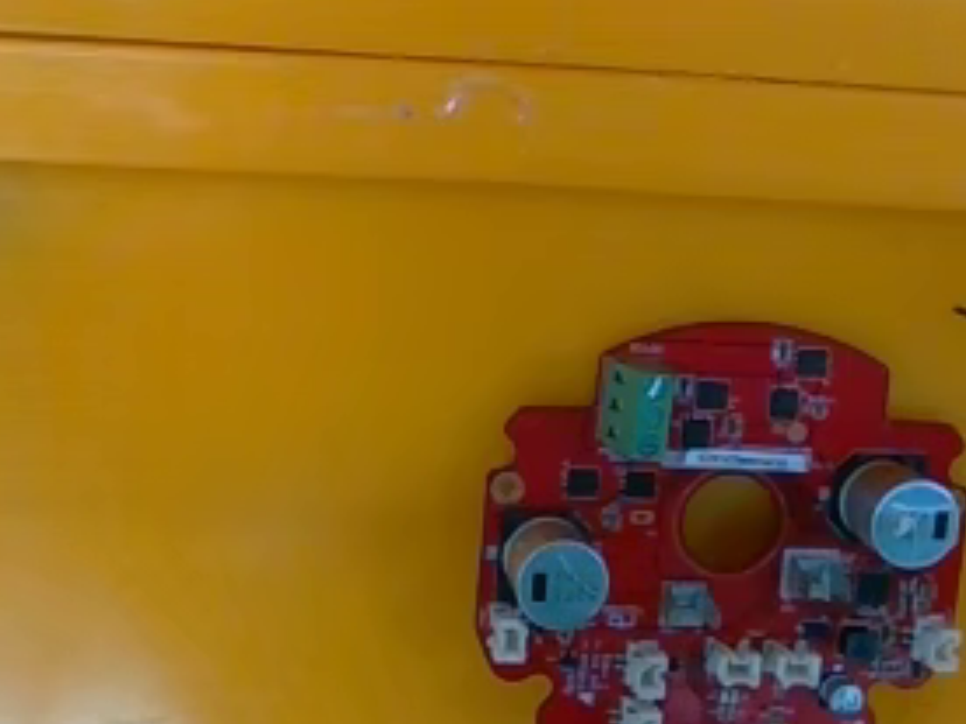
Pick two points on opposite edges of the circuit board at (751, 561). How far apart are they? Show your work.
Physical size ≈ 9.0 cm
Edges: (483, 547), (962, 573)
Size in the image = √((962 - 483)² + (573 - 547)²) = 480 px
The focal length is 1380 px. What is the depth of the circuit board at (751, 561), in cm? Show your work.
Depth = focal length × physical size / size in the image = 1380 × 9.0 / 480 = 25.9 cm
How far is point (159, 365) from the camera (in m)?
0.245
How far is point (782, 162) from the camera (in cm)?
17.3
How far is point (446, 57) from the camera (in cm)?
16.8
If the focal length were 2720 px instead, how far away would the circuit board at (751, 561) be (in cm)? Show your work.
Depth = focal length × physical size / size in the image = 2720 × 9.0 / 480 = 51.0 cm
